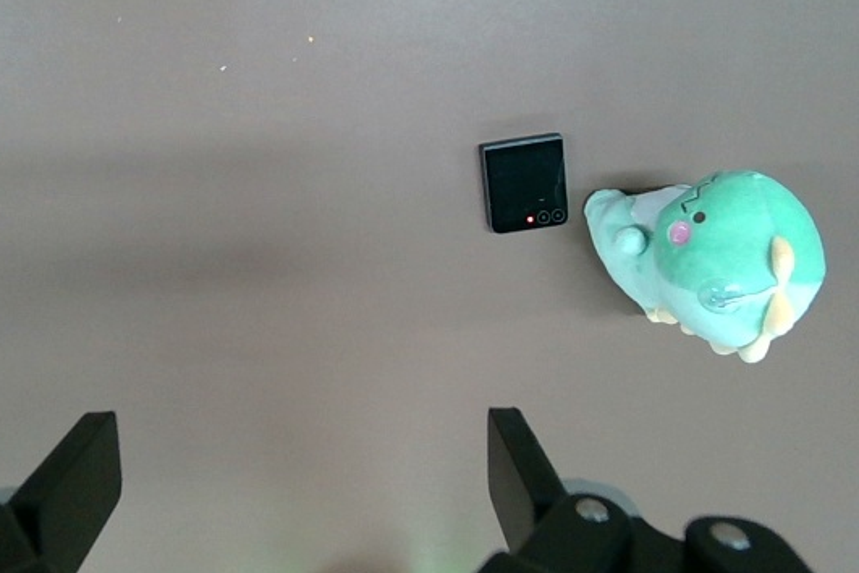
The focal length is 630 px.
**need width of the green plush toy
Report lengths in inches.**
5.9 in

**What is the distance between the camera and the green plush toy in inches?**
16.5 in

